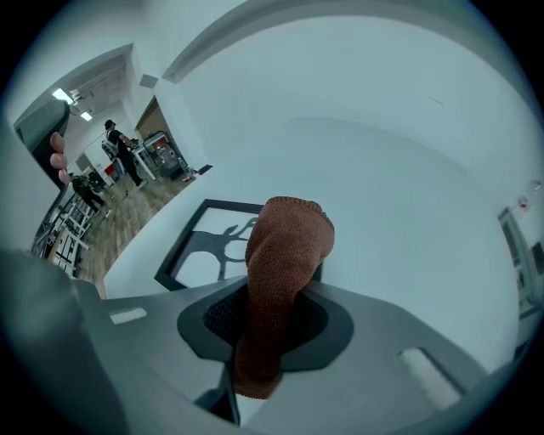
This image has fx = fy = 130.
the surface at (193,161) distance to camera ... 1.51 metres
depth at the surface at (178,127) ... 1.15 metres
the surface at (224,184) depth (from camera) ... 0.24 metres
